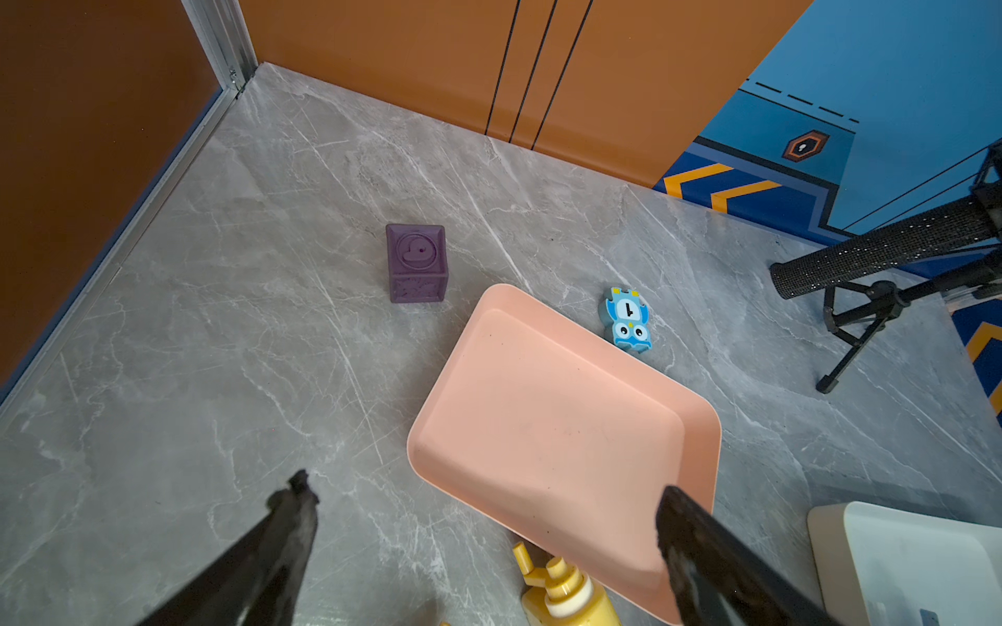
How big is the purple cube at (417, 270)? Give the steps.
Physical span ≈ 7.2 cm
Edge pixels: (415, 225), (420, 302)
Span in pixels = sqrt((420 - 415)^2 + (302 - 225)^2) = 77 px
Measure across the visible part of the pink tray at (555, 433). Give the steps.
Physical span ≈ 19.0 cm
Edge pixels: (532, 541), (638, 360)
Span in pixels = sqrt((638 - 532)^2 + (541 - 360)^2) = 210 px
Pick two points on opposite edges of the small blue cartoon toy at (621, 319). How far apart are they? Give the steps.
Physical span ≈ 5.4 cm
Edge pixels: (603, 322), (648, 317)
Span in pixels = sqrt((648 - 603)^2 + (322 - 317)^2) = 45 px
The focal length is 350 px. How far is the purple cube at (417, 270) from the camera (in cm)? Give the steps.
Distance = focal length * physical span / span in pixels = 350 * 7.2 / 77 = 32.7 cm
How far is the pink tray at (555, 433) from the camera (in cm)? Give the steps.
Distance = focal length * physical span / span in pixels = 350 * 19.0 / 210 = 31.7 cm
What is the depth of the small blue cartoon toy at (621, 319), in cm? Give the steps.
Distance = focal length * physical span / span in pixels = 350 * 5.4 / 45 = 42.0 cm
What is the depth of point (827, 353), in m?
0.48
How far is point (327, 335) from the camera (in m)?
0.33
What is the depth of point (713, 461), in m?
0.33
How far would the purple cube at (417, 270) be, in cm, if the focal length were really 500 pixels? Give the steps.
Distance = focal length * physical span / span in pixels = 500 * 7.2 / 77 = 46.8 cm
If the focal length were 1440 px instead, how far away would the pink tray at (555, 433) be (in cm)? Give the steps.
Distance = focal length * physical span / span in pixels = 1440 * 19.0 / 210 = 130.3 cm
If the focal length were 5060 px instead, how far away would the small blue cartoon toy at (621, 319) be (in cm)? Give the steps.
Distance = focal length * physical span / span in pixels = 5060 * 5.4 / 45 = 607.2 cm
